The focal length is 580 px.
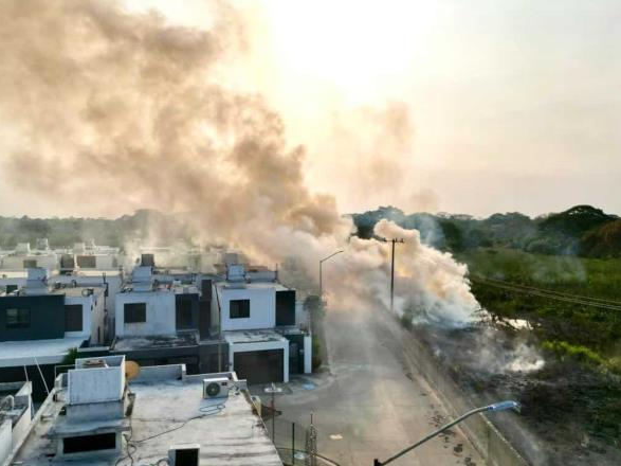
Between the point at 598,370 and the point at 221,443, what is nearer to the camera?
the point at 221,443

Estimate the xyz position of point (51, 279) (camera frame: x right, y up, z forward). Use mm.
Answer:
(-17646, -3143, 39675)

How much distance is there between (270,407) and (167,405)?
9.35 meters

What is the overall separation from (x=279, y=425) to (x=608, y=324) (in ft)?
91.1

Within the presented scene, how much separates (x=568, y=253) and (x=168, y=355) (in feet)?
212

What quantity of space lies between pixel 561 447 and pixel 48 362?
911 inches

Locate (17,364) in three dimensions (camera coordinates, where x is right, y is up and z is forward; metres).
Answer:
(-13.57, -6.11, 27.03)

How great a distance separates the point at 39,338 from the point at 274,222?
76.3 feet

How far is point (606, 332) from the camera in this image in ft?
130

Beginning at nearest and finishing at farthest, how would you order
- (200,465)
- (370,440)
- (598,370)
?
(200,465) → (370,440) → (598,370)

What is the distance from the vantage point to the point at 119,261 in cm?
5277

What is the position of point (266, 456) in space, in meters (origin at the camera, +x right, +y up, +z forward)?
(-1.15, -5.80, 14.93)

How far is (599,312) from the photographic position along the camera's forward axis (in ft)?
147

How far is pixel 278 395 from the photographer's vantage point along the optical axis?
97.0ft

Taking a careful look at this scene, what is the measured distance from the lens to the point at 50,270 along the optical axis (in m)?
46.4

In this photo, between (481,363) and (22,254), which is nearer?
(481,363)

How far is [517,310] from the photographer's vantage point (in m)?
50.2

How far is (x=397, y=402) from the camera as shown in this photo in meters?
28.8

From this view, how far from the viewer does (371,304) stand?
51.1 metres

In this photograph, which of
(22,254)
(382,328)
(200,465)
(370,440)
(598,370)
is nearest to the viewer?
(200,465)

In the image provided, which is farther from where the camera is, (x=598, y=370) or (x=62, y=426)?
(x=598, y=370)

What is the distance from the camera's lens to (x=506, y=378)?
31.5m

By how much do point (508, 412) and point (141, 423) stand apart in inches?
664
